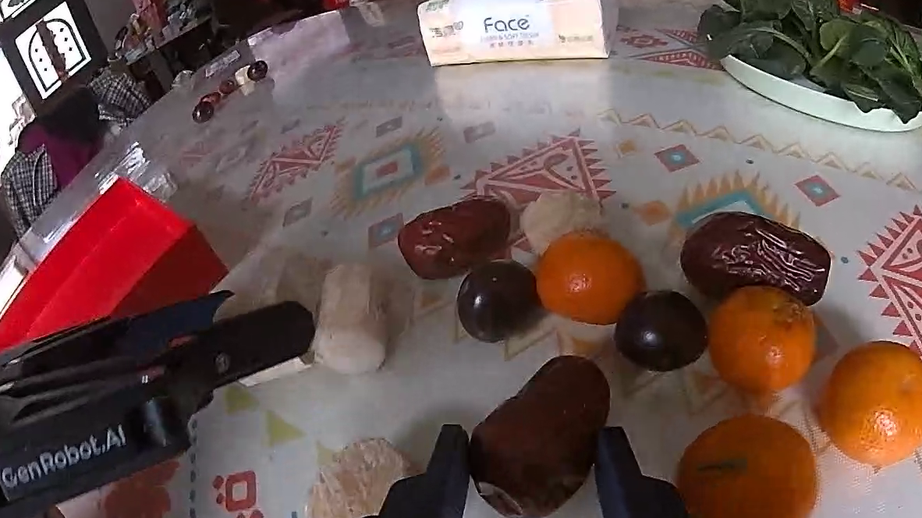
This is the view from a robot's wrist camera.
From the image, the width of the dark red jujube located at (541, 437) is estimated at 0.03 meters.
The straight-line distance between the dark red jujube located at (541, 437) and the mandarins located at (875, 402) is 0.09 meters.
